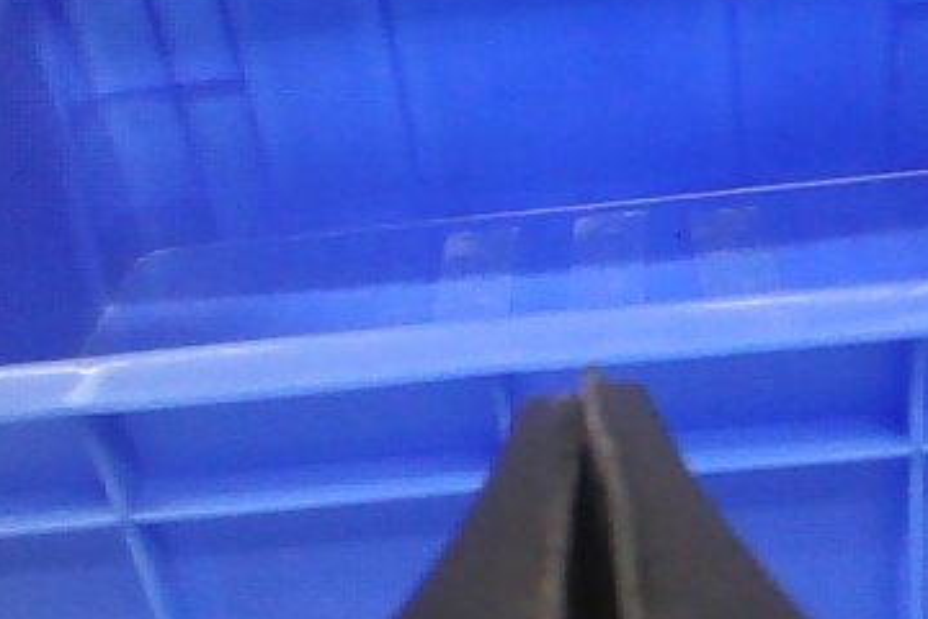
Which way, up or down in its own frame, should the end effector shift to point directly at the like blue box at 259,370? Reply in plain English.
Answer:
In the gripper frame, pointing straight at the like blue box at 259,370 requires the gripper to move down.
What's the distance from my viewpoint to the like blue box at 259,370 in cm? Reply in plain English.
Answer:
The z-distance from the camera to the like blue box at 259,370 is 21.5 centimeters.
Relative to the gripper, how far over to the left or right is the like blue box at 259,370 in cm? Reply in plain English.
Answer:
Centering the tool tip on the like blue box at 259,370 calls for a sideways translation of 5.4 centimeters to the left.
